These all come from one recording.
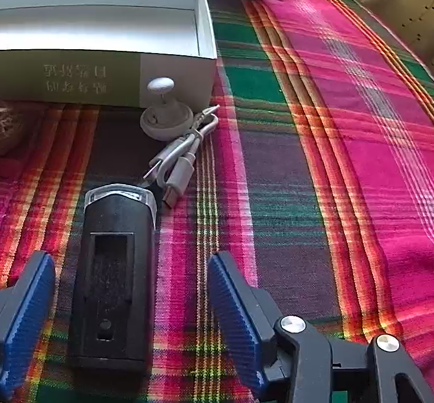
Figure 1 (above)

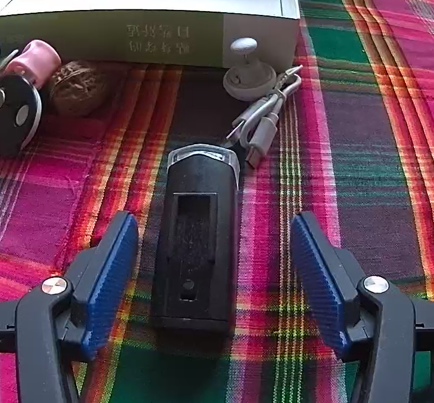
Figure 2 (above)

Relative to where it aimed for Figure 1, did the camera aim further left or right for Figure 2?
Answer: left
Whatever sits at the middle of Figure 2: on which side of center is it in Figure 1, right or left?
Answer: left
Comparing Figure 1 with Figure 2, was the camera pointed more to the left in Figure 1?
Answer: no
